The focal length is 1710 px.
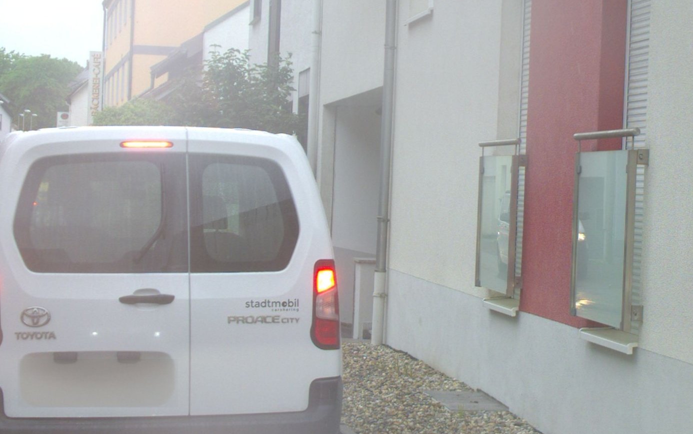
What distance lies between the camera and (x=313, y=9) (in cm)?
2560

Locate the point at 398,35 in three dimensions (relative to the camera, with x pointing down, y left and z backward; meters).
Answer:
(-1.85, -0.54, -17.59)

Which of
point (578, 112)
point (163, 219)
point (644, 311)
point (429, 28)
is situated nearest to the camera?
point (163, 219)

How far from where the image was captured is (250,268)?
781 cm

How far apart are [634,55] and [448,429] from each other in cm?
289

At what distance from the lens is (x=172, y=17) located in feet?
186

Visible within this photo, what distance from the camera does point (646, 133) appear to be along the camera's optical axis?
961cm

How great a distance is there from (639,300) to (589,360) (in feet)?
4.46

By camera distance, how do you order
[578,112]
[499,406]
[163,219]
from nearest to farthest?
[163,219], [578,112], [499,406]

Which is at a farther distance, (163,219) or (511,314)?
(511,314)

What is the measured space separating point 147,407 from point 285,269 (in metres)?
0.87

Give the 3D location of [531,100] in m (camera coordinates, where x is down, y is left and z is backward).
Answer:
(-0.83, -1.33, -12.30)

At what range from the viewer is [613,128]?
976 cm

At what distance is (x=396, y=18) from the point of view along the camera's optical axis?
1764 cm

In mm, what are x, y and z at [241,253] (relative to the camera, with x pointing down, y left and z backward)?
(163, 474, -7715)

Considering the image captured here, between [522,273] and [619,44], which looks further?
[522,273]

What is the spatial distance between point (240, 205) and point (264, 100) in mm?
15454

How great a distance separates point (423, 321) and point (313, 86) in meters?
10.4

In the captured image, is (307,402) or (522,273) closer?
(307,402)

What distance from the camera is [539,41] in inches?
481

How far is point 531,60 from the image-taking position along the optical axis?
12.3 meters

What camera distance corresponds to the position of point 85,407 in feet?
24.8

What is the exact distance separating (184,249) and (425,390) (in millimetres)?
5580
